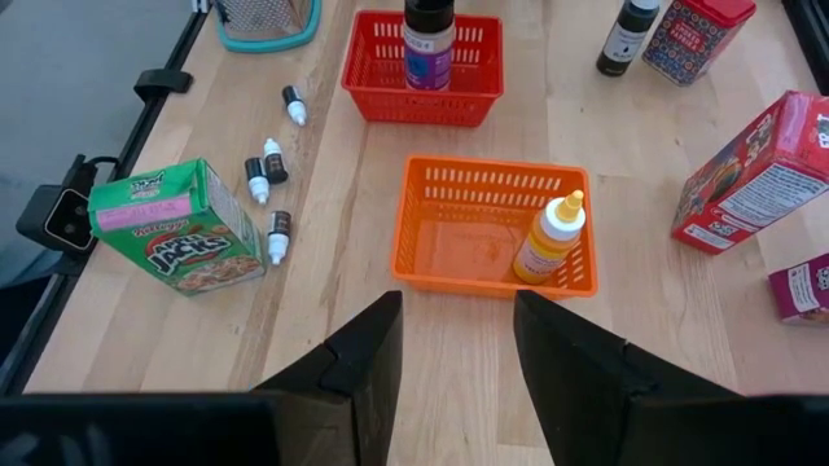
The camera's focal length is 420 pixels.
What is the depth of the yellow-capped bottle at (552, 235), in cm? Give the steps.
Real size ≈ 3.3 cm
Endpoints: (531, 225), (574, 247)
Apparent size = √((574 − 531)² + (247 − 225)²) = 48 px
Distance from the camera = focal length × real size / apparent size = 420 × 3.3 / 48 = 28.9 cm
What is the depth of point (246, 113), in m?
0.453
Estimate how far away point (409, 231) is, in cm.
35.7
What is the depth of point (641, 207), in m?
0.398
